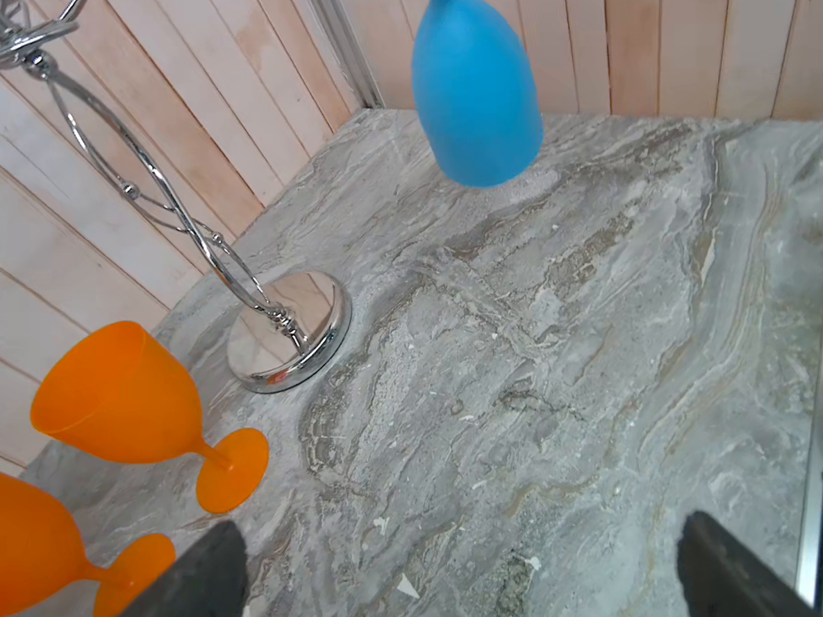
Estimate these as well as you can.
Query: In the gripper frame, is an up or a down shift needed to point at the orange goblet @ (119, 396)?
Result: down
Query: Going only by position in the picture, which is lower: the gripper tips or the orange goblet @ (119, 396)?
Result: the gripper tips
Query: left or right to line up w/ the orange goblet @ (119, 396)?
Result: left
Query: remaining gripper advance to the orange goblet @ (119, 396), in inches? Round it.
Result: roughly 7 inches
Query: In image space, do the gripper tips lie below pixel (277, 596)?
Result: no
